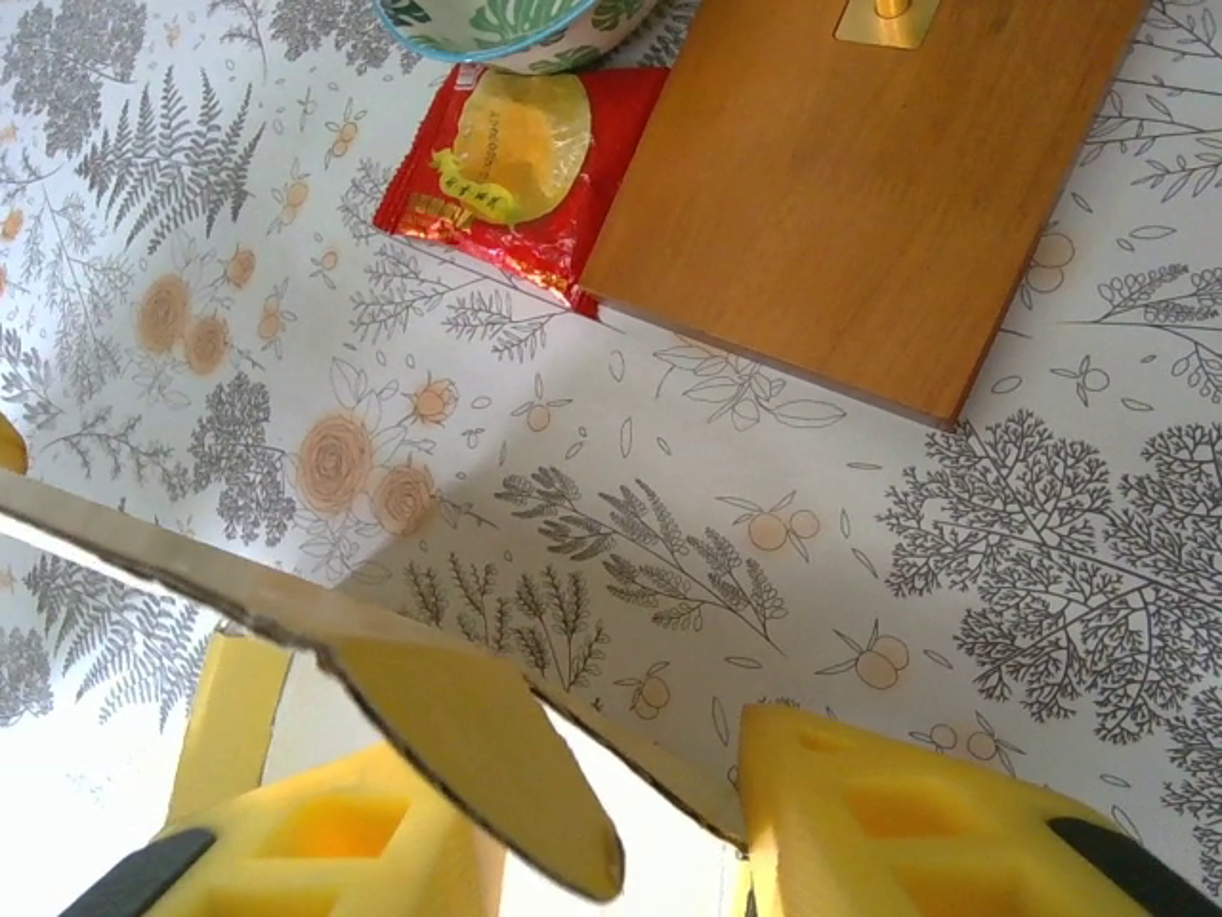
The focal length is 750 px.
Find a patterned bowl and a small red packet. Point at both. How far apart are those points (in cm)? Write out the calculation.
Patterned bowl: pixel (548, 33), depth ≈ 21.3 cm
Small red packet: pixel (510, 172), depth ≈ 26.1 cm
Difference across the image ≈ 2.8 cm
Depth difference = 26.1 - 21.3 = 4.8 cm
Straight-line distance = √(difference across the image² + depth difference²) = √(2.8² + 4.8²) = 5.6 cm
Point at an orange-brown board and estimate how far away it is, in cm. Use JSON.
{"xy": [833, 205], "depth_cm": 20.7}
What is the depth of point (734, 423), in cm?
22.9
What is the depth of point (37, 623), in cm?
37.8
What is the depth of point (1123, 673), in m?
0.177
